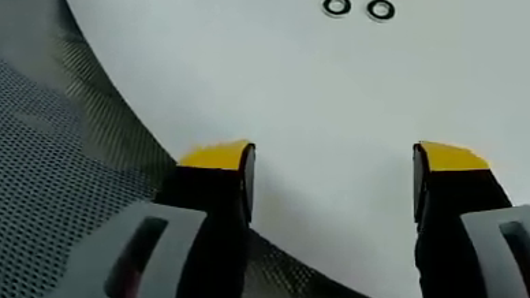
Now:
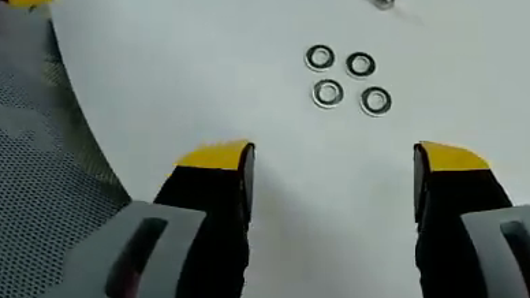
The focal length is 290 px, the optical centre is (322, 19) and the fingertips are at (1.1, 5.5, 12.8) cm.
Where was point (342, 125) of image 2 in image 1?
[349, 33]
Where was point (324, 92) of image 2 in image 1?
[333, 5]
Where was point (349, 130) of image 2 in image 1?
[355, 40]
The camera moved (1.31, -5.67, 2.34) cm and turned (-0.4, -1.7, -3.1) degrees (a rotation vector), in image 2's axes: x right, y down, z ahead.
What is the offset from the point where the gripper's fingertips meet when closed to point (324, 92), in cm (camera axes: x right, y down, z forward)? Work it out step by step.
In image 1: (333, 5)
Lens distortion: small
With the camera's turn undone = (333, 5) rotated by (0.4, 1.7, 3.1) degrees = (342, 4)
Shift in y = 4 - 92 = -88 px
Pixels from centre = 4 - 19 = -15 px
Depth = (focal length * move down - pixels from centre * move ahead) / shift = (290 * (-5.67) - (-15) * 2.34) / (-88) = (-1644.3 - (-35.1)) / (-88) = -1609.2 / (-88) = 18.3 cm
Right of the camera = (x - centre x) * depth / focal length = (324 - 322) * 18.3 / 290 = 0.1 cm
Down from the camera = (y - centre y) * depth / focal length = (92 - 19) * 18.3 / 290 = 4.6 cm
Offset = (right, down, depth) - fingertips = (0.1, 4.6, 18.3) - (1.1, 5.5, 12.8) = (-1.0, -0.9, 5.5) cm
Would the fingertips close on that exact spot? no
